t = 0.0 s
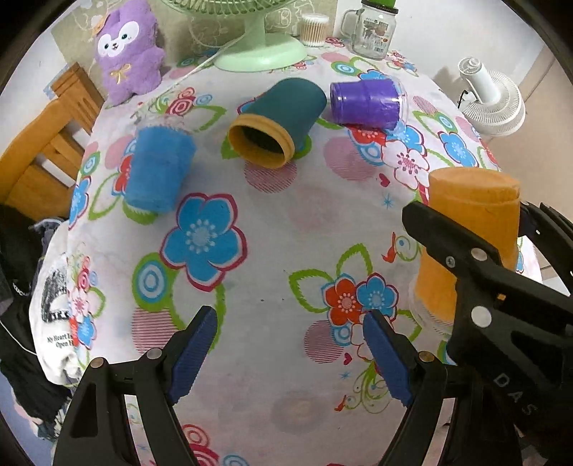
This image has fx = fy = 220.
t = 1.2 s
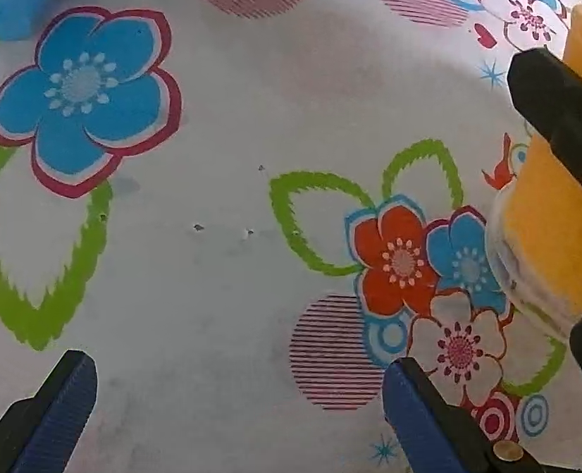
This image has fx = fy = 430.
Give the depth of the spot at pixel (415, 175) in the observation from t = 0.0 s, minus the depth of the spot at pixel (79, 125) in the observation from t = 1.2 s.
7.0 cm

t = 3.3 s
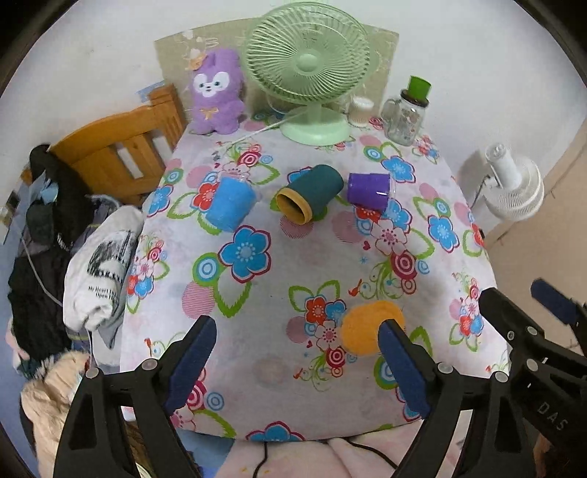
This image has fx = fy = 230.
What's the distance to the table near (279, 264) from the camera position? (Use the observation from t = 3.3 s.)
35.3 cm

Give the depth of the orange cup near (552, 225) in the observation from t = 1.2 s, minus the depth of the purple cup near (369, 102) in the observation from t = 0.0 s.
-8.4 cm

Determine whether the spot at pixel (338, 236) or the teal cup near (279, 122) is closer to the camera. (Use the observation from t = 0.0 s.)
the teal cup near (279, 122)

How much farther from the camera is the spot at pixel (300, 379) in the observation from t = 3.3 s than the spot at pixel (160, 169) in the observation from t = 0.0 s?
11.4 cm

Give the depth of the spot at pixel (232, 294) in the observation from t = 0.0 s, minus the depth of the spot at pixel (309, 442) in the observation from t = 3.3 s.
-5.4 cm

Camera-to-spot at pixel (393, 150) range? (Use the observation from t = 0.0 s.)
23.2 cm

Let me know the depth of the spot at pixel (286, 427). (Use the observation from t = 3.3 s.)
24.8 cm

